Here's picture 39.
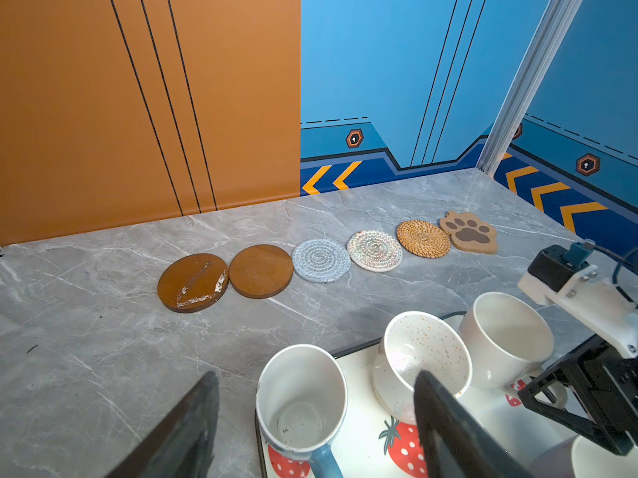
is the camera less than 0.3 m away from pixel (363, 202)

No

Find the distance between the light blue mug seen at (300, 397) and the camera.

0.319 m

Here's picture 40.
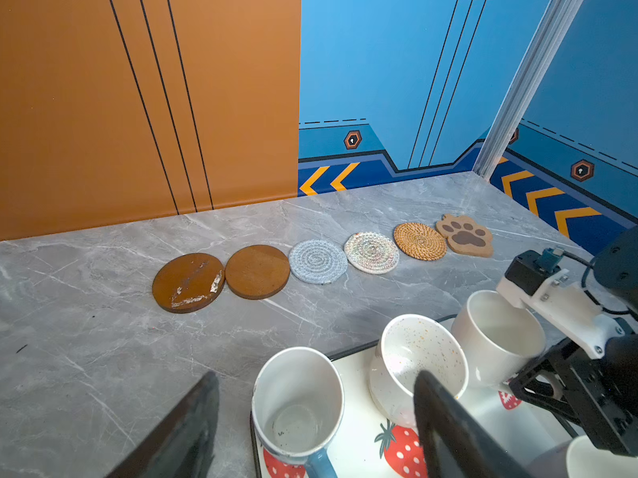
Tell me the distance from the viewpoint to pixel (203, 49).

0.433 m

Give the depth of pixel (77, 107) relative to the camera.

0.422 m

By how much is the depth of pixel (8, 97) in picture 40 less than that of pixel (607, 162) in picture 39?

0.192 m

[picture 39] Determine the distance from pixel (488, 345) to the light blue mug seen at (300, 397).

0.215 m

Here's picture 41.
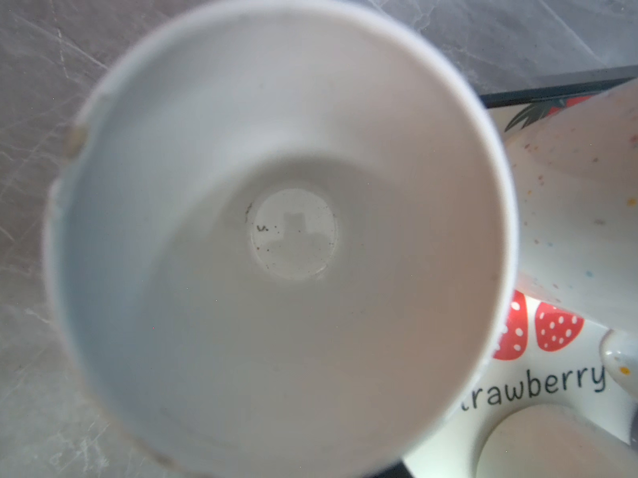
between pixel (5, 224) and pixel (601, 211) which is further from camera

Pixel (5, 224)

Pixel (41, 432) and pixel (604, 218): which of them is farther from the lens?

Pixel (41, 432)

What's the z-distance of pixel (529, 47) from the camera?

0.157 m

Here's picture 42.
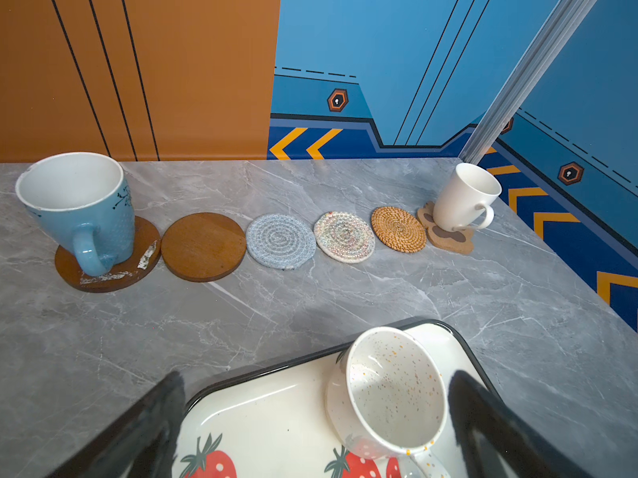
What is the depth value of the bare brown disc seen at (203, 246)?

0.369 m

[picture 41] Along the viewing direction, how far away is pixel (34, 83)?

0.141 m

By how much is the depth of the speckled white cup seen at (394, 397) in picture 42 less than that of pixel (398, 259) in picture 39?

0.205 m

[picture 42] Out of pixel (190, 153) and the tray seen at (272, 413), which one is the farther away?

Pixel (190, 153)

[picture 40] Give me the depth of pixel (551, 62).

0.639 m

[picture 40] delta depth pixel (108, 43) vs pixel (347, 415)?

0.066 m

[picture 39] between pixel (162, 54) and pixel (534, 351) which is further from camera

Pixel (162, 54)

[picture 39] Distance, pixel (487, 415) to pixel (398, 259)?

0.246 m

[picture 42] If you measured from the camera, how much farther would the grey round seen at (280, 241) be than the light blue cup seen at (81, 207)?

0.170 m

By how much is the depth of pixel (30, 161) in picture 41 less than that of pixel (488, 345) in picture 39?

0.144 m

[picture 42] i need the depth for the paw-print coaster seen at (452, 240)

0.506 m

